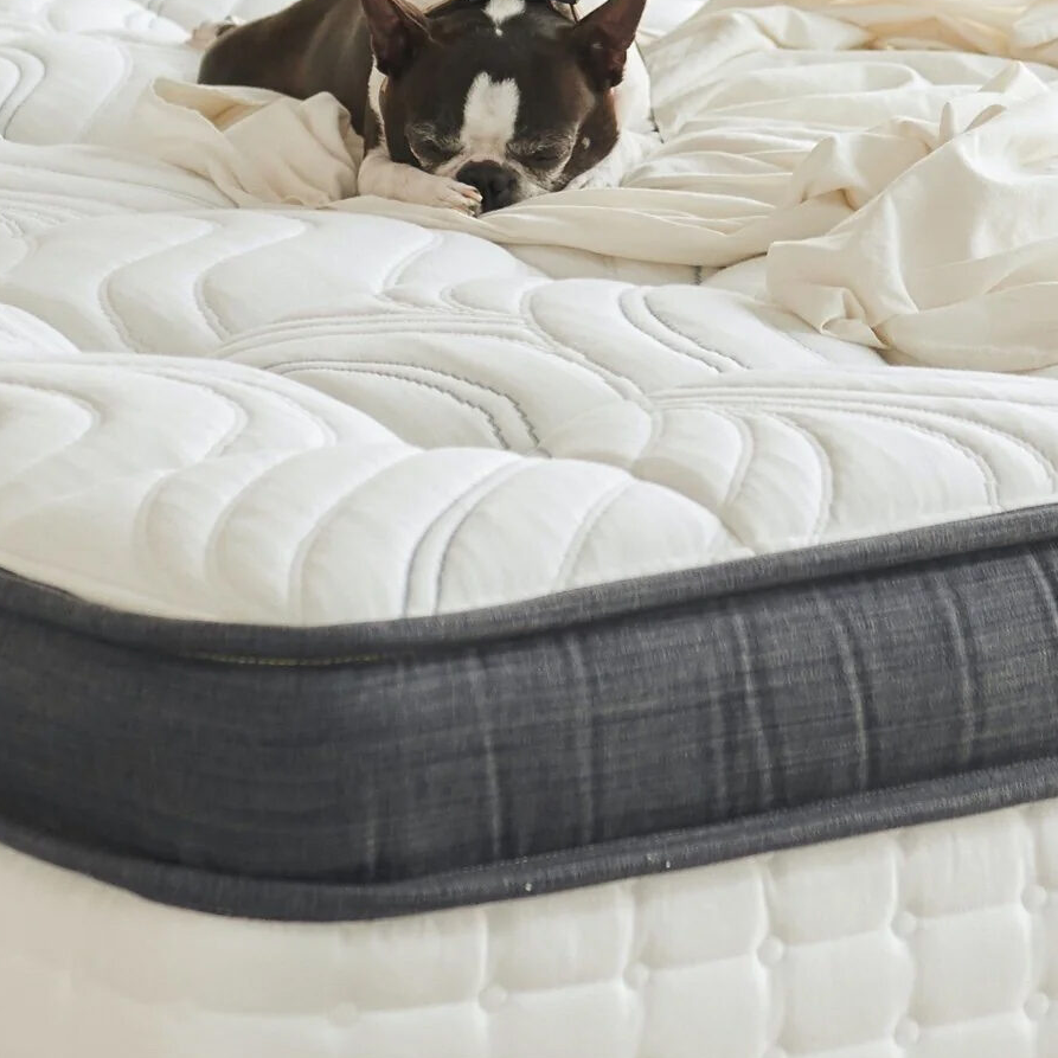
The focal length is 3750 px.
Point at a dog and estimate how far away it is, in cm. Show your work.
Position in the image: (463, 70)
Endpoints: (194, 39), (646, 89)
Size in the image = √((646 − 194)² + (89 − 39)²) = 455 px
Actual size ≈ 26.8 cm
Depth = focal length × actual size ÷ size in the image = 3750 × 26.8 ÷ 455 = 220.9 cm
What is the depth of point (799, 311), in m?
1.87
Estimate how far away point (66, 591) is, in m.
1.58
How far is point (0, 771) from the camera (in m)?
1.59
